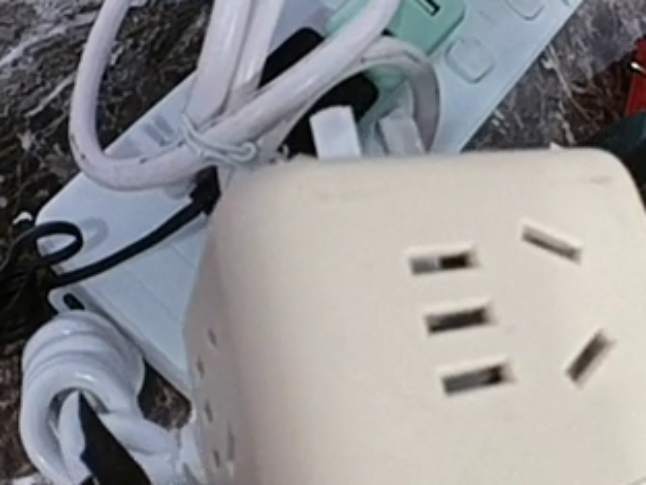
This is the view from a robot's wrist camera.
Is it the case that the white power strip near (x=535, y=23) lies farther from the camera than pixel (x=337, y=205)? Yes
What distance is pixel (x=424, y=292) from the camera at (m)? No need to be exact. It's about 0.07 metres away.
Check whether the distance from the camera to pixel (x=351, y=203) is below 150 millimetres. Yes
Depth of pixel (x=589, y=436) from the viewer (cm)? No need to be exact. It's about 7 centimetres away.
